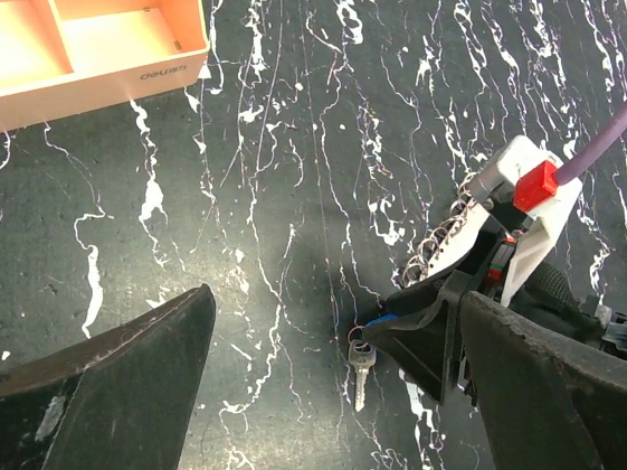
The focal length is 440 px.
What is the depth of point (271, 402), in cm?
30.0
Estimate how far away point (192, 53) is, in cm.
28.1
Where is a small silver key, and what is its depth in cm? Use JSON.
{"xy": [362, 354], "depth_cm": 33.9}
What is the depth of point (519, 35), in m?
0.536
